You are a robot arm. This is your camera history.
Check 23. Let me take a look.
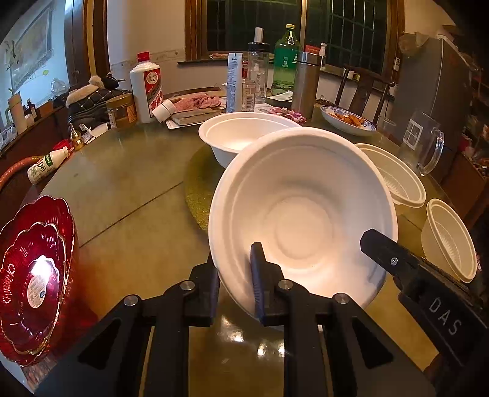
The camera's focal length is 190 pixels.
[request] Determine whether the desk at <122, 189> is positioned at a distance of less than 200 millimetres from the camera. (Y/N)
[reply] N.
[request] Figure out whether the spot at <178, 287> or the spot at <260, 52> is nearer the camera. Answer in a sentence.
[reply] Comparing the spot at <260, 52> with the spot at <178, 287>, the nearer to the camera is the spot at <178, 287>.
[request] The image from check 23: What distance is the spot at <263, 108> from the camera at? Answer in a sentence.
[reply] The camera sees the spot at <263, 108> at a depth of 488 millimetres.
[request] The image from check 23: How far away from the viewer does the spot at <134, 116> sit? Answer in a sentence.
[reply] The spot at <134, 116> lies at roughly 384 millimetres from the camera.
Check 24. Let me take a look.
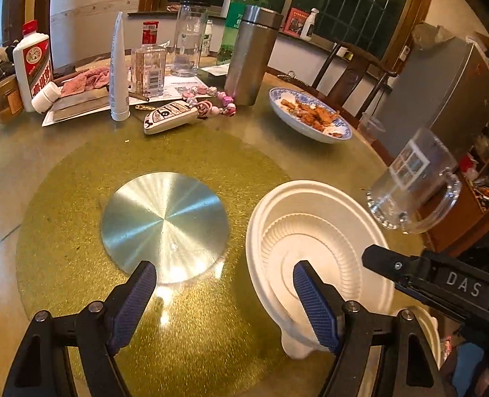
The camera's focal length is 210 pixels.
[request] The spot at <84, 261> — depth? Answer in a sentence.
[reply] In camera coordinates, the spot at <84, 261> has a depth of 137 millimetres.
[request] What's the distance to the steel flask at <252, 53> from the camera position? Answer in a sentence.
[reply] In this image, the depth of the steel flask at <252, 53> is roughly 293 millimetres.
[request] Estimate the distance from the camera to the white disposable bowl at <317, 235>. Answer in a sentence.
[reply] The white disposable bowl at <317, 235> sits 213 millimetres from the camera.
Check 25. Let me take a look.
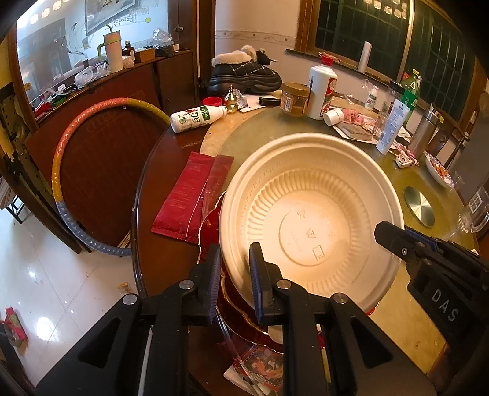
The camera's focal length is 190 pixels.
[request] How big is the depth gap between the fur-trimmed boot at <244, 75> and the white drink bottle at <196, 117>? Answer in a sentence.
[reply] Taking the white drink bottle at <196, 117> as the reference, the fur-trimmed boot at <244, 75> is farther away by 101 millimetres.
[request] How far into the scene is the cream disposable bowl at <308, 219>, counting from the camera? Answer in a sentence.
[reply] The camera sees the cream disposable bowl at <308, 219> at a depth of 159 millimetres.
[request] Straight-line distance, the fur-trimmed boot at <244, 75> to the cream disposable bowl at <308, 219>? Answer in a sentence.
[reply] The vector from the fur-trimmed boot at <244, 75> to the cream disposable bowl at <308, 219> has a length of 544 millimetres.
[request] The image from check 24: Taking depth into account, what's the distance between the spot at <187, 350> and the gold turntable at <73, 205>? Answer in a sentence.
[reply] The distance separating the spot at <187, 350> and the gold turntable at <73, 205> is roughly 175 millimetres.
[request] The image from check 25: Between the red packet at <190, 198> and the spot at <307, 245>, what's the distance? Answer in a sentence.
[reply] Between the red packet at <190, 198> and the spot at <307, 245>, the distance is 192 millimetres.
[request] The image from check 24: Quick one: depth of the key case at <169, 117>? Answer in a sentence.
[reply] The key case at <169, 117> is at a depth of 253 millimetres.
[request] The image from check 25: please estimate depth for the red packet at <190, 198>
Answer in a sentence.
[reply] From the lens, the red packet at <190, 198> is about 284 millimetres away.
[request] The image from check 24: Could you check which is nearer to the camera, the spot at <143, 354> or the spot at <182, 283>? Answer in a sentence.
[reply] Of the spot at <143, 354> and the spot at <182, 283>, the shallower in depth is the spot at <143, 354>.
